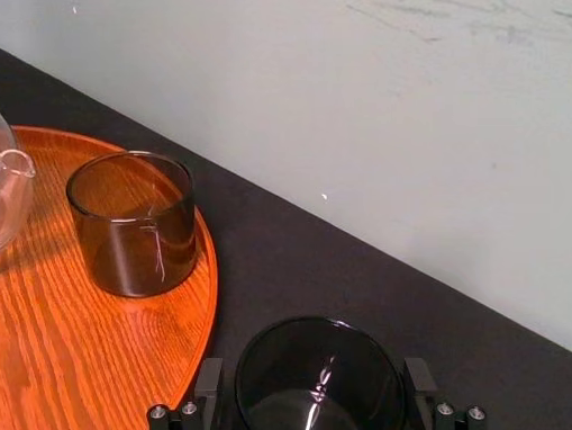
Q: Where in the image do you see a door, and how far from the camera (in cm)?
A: This photo doesn't show any door.
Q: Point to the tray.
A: 50,332
